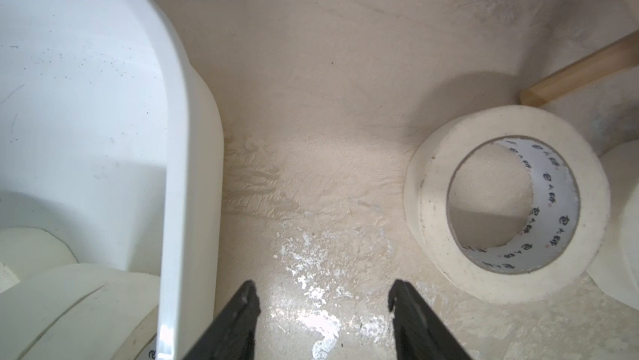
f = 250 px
The width across the art tape roll at [517, 271] works out to 11.8 cm.
Looking through the camera, the art tape roll at [517, 271] is about 15.9 cm away.
